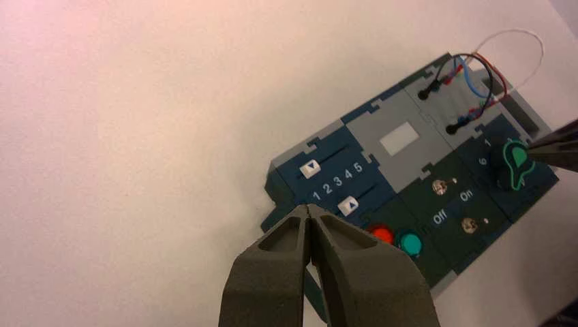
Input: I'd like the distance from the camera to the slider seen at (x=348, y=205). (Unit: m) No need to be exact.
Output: 0.31
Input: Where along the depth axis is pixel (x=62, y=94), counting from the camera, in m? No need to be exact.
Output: 0.40
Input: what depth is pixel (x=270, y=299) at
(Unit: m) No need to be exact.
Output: 0.07
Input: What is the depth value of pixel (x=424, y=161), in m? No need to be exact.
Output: 0.35
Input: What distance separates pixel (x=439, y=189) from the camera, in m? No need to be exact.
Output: 0.34
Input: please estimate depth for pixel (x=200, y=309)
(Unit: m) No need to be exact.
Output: 0.35
